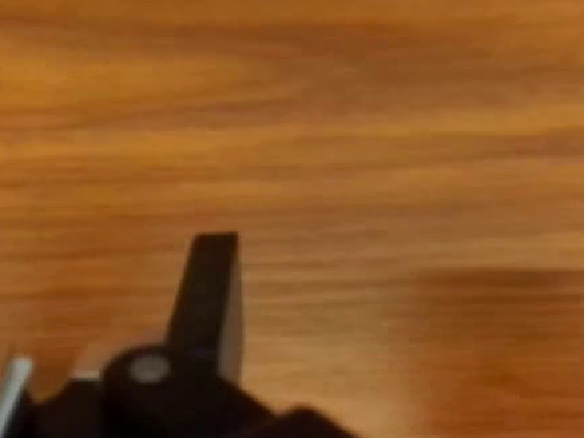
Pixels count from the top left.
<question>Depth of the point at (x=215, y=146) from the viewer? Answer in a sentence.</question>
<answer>In camera coordinates, the point at (x=215, y=146) has a depth of 0.225 m.</answer>
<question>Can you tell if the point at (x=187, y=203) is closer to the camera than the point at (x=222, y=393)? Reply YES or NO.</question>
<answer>NO</answer>
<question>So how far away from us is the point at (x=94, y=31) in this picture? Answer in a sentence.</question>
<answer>The point at (x=94, y=31) lies at roughly 0.212 m from the camera.</answer>
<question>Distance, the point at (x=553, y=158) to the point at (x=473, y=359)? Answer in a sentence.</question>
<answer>The direct distance between the point at (x=553, y=158) and the point at (x=473, y=359) works out to 0.059 m.</answer>
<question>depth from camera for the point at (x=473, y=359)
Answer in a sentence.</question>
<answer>From the lens, the point at (x=473, y=359) is about 0.254 m away.</answer>
